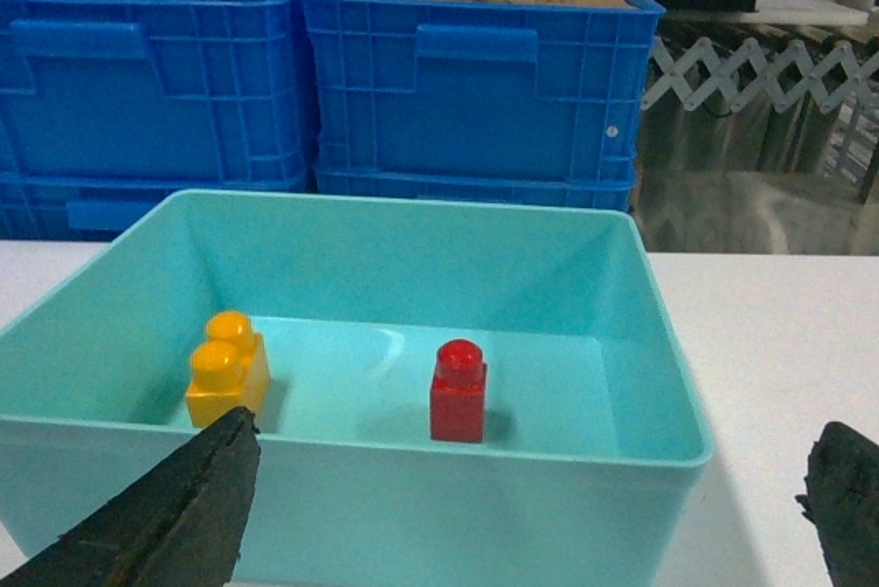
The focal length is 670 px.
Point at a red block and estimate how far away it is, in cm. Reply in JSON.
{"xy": [458, 391], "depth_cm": 36.3}
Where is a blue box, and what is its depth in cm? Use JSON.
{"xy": [432, 508], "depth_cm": 26.0}
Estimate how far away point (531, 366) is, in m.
0.450
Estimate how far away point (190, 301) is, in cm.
45.7
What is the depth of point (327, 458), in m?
0.247
